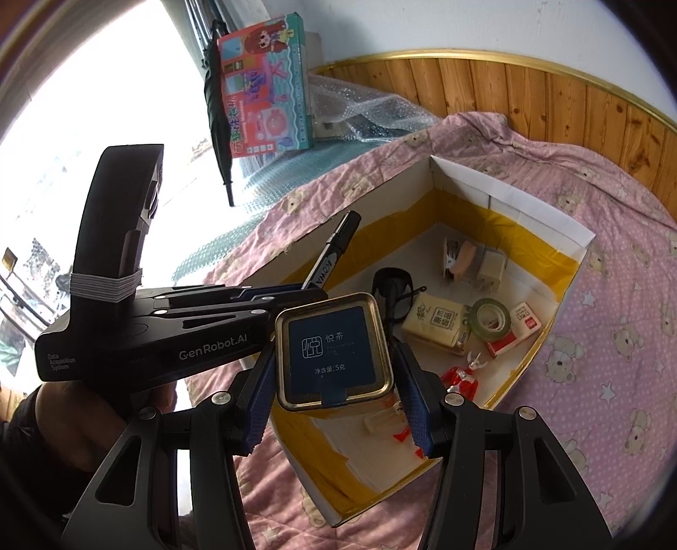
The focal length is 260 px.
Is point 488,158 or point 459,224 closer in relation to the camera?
point 459,224

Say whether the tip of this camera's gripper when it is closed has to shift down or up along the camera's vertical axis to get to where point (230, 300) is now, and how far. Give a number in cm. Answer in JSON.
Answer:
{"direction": "up", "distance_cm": 2.3}

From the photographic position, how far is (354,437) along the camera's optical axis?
0.760ft

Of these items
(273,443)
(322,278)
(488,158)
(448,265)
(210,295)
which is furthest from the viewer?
(488,158)

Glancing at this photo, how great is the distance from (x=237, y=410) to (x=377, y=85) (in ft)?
2.890

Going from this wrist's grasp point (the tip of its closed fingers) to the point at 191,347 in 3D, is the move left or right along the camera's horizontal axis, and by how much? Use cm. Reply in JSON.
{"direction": "left", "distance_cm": 5.6}

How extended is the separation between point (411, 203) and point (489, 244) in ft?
0.381

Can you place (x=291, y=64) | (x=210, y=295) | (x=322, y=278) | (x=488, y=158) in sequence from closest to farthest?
(x=210, y=295)
(x=322, y=278)
(x=488, y=158)
(x=291, y=64)

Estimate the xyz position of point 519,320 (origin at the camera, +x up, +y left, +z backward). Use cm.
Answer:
(-4.3, -20.1, -23.1)

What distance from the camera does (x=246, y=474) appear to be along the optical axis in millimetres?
226

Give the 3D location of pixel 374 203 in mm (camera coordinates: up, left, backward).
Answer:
(86, -44, -281)

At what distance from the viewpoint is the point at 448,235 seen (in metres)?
0.346

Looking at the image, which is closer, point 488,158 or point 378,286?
point 378,286

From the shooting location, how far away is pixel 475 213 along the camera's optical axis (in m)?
0.282

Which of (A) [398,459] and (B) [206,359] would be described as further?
(A) [398,459]

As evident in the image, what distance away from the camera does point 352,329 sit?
10.6 cm

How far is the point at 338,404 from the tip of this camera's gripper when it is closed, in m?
0.040

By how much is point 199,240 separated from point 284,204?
0.908ft

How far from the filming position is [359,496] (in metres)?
0.155

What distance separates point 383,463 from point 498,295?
229 mm

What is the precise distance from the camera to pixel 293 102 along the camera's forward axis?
655 mm

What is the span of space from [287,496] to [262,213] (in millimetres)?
536

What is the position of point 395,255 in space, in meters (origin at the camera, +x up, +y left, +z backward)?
(0.034, -0.083, -0.349)

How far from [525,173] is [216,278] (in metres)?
0.636

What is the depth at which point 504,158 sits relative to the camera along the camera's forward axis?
40.8 centimetres

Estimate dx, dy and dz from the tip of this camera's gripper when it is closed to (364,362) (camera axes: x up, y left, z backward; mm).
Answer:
(5, -10, 32)

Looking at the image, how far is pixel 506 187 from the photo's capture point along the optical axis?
0.216 meters
